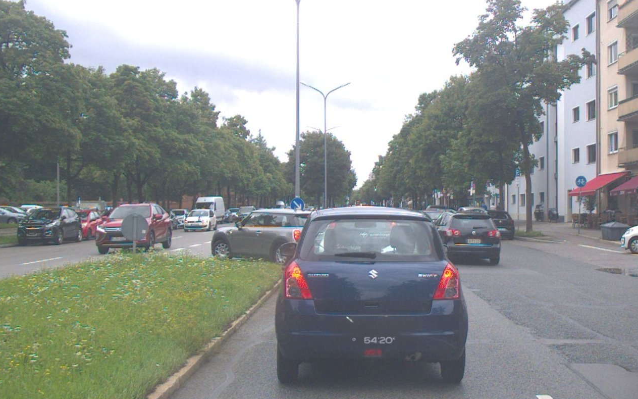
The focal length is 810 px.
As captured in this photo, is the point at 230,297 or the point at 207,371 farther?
the point at 230,297

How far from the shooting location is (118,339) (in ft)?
24.9

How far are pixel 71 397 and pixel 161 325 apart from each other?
2.97 m

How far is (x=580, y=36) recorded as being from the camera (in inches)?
2280

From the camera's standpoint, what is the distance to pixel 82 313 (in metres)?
9.82

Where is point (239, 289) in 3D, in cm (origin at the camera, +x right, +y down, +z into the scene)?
(-117, 127, 1221)

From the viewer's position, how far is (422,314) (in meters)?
6.66

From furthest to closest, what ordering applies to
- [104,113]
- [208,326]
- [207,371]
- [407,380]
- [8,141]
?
[104,113], [8,141], [208,326], [207,371], [407,380]

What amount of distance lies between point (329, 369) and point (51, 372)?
218cm

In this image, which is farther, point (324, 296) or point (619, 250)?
point (619, 250)

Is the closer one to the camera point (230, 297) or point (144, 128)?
point (230, 297)

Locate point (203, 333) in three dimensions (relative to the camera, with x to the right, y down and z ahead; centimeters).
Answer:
(-120, 133, 862)

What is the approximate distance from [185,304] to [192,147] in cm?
5521

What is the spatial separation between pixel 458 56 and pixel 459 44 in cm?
194

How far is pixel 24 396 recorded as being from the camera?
5.44 m

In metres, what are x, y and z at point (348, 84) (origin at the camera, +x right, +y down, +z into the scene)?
(2.28, -8.49, 63.28)

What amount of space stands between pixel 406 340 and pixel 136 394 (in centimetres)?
214

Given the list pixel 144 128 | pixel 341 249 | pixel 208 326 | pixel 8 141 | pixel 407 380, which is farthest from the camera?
pixel 144 128

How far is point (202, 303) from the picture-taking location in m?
10.3

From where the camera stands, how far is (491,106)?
39435 millimetres

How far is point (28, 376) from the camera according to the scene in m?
6.27

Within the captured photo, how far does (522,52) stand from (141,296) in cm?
3407

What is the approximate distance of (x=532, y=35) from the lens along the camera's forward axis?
3974 centimetres
